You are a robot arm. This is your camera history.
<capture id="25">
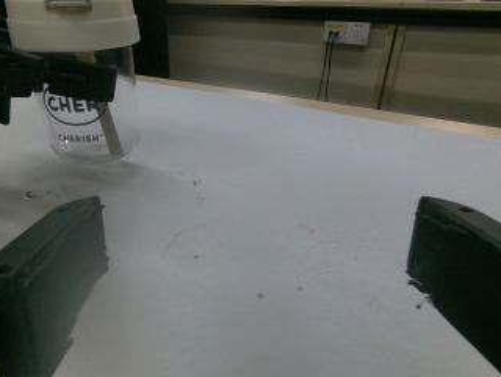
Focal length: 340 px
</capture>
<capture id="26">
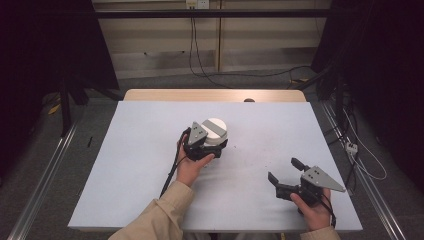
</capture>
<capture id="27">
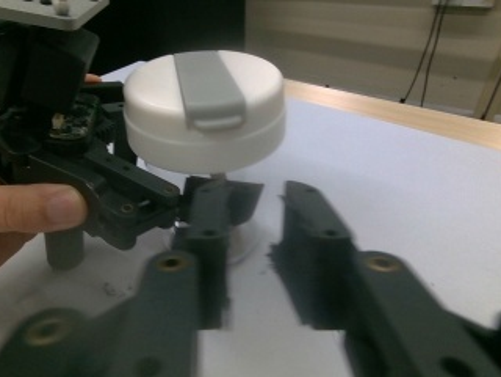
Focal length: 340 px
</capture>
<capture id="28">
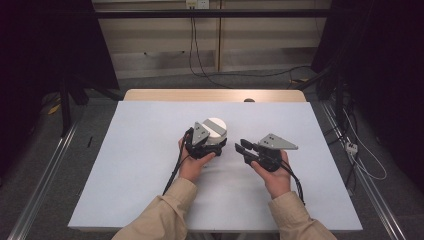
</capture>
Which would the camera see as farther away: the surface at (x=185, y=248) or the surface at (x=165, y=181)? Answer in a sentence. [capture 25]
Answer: The surface at (x=165, y=181) is the more distant one.
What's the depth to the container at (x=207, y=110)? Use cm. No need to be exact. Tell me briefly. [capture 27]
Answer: Somewhere near 13 centimetres.
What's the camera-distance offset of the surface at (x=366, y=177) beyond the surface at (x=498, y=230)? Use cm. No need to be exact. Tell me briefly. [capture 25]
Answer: 22 centimetres.
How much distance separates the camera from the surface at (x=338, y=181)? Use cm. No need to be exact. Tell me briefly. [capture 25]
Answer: Close to 29 centimetres.
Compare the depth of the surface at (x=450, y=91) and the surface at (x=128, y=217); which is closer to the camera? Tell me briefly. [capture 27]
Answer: The surface at (x=128, y=217), by the look of it.
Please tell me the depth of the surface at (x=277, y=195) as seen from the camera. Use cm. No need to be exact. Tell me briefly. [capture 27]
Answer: Somewhere near 27 centimetres.
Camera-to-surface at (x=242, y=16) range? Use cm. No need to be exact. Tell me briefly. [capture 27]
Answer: 143 centimetres.
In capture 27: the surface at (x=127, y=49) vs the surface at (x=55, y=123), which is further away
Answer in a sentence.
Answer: It's the surface at (x=127, y=49).
